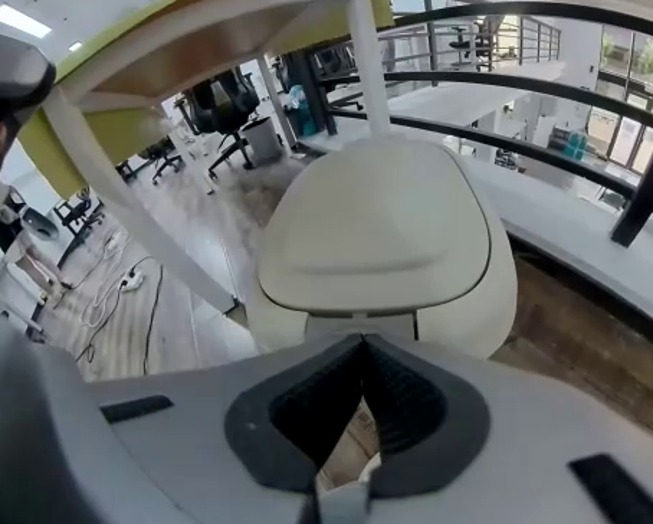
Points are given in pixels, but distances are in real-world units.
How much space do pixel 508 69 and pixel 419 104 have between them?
231.6 centimetres

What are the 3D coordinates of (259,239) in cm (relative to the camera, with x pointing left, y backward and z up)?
(28.4, -91.4, 9.0)

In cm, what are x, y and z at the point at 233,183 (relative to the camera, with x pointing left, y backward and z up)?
(66.5, -143.6, 53.1)

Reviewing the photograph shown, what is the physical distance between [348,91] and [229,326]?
1880mm

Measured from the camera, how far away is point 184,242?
1151 mm

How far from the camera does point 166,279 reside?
99.0 cm

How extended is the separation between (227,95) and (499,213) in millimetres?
1663

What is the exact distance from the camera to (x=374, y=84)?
46.7 cm

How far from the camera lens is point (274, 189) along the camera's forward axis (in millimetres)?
1171

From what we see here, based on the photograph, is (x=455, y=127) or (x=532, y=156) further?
(x=455, y=127)

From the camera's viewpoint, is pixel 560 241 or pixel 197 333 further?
pixel 197 333

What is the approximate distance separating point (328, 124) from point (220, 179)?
0.986 m

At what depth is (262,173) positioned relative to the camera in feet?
4.516

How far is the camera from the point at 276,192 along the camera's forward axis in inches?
44.57

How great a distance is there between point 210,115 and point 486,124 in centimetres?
299.3

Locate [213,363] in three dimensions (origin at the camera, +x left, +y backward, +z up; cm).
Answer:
(34.5, -62.4, -31.0)

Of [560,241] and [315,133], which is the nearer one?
[560,241]

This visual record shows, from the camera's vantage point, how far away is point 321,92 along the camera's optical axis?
98.8 cm

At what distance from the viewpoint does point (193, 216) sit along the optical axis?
1.329 m

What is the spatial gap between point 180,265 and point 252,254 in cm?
32.7

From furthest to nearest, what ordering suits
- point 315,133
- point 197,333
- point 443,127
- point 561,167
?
point 315,133
point 197,333
point 443,127
point 561,167

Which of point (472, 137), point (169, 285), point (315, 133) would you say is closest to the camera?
point (472, 137)

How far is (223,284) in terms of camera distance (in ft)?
2.682
